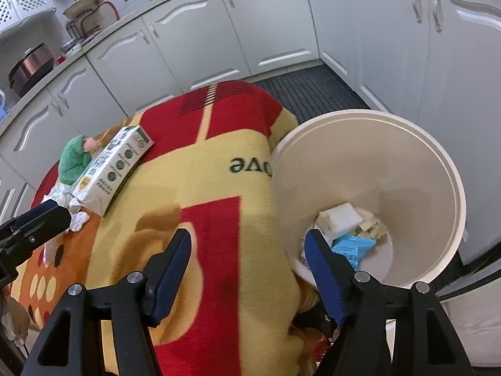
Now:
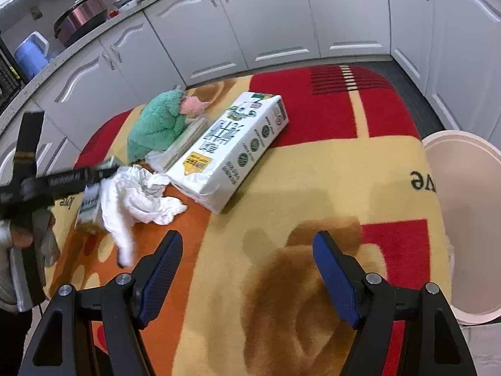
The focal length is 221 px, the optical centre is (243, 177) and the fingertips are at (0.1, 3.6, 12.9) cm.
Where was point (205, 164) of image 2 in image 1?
[88, 183]
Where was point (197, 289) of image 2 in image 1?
[90, 270]
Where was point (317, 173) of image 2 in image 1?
[161, 177]
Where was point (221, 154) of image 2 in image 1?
[96, 174]
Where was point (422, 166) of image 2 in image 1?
[248, 152]
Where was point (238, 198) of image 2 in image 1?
[114, 204]
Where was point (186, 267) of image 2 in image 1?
[86, 257]
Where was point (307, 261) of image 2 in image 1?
[144, 240]
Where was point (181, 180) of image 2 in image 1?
[77, 196]
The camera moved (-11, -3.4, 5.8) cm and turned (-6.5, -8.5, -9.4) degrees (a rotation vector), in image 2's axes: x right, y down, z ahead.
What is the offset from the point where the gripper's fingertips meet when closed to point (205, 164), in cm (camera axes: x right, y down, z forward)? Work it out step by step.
In image 1: (88, 183)
Lens distortion: too large to triangulate
Estimated depth ≈ 16.3 cm
Right of the camera = (x - centre x) · depth / focal length = (205 - 243) · 16.3 / 221 = -2.8 cm
Down from the camera = (y - centre y) · depth / focal length = (164 - 177) · 16.3 / 221 = -1.0 cm
From the fingertips = (right, down, depth) - fingertips = (-2.8, -1.0, 16.3) - (0.1, 3.6, 12.9) = (-2.9, -4.6, 3.4) cm
Between the fingers? no
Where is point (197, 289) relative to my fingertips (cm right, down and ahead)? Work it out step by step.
In image 1: (90, 270)
Lens distortion: too large to triangulate
Estimated depth ≈ 15.0 cm
Right of the camera ≈ -3.5 cm
Down from the camera ≈ 8.4 cm
From the fingertips = (right, down, depth) - fingertips = (-3.5, 8.4, 15.0) - (0.1, 3.6, 12.9) = (-3.6, 4.8, 2.1) cm
Between the fingers? no
